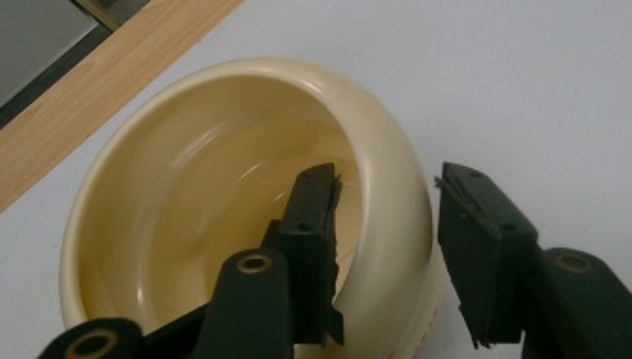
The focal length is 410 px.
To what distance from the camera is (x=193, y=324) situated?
6.9cm

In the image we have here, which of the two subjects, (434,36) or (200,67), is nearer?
(434,36)

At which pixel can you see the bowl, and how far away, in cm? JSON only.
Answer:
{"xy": [229, 193], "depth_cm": 16.6}

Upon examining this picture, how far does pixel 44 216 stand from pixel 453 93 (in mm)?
252

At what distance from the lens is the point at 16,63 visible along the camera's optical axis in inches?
45.95

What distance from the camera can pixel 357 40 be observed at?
230 mm

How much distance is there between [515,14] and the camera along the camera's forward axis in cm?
20.3

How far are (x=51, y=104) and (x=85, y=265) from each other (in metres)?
0.270

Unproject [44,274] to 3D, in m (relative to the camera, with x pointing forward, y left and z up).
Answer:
(0.247, 0.156, -0.055)

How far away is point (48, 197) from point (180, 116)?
0.605 feet

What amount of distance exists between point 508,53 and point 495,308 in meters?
0.165

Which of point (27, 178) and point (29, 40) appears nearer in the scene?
point (27, 178)

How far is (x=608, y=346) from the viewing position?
0.049 metres

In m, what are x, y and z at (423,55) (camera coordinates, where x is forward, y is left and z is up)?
(0.213, -0.057, 0.066)

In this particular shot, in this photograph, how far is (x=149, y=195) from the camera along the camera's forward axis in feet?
0.464

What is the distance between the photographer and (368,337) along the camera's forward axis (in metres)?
0.080

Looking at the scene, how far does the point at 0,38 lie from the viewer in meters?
1.107
